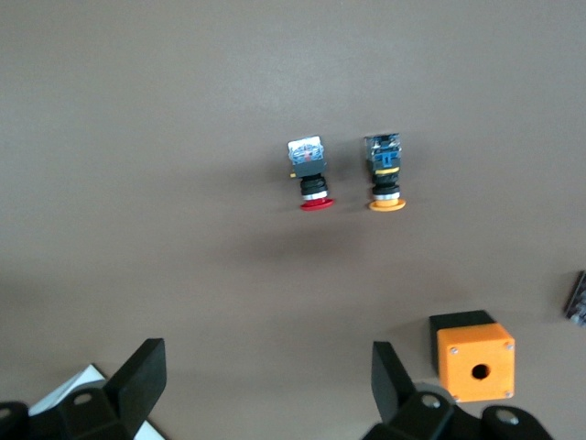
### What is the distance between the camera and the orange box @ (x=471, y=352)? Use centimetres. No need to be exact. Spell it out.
Thirty-nine centimetres

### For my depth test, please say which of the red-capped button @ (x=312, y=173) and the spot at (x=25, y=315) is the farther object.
The spot at (x=25, y=315)

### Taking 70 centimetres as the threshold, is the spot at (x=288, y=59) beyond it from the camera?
No

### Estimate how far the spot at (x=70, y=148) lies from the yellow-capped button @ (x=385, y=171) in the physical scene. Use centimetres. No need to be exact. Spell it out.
Thirty-six centimetres

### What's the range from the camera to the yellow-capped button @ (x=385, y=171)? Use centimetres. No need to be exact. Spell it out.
Thirty-seven centimetres

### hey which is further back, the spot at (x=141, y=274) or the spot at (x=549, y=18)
The spot at (x=141, y=274)

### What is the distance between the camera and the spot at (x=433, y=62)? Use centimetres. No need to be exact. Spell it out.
Thirty-seven centimetres

